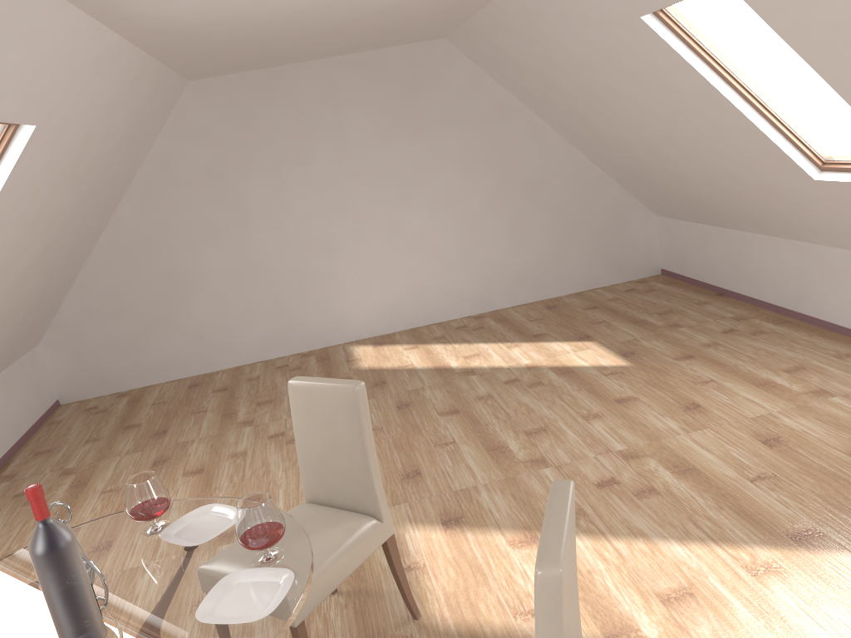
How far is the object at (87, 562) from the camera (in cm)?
194.0
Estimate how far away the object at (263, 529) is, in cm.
205.2
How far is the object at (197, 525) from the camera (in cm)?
230.3
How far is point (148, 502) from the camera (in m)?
2.280
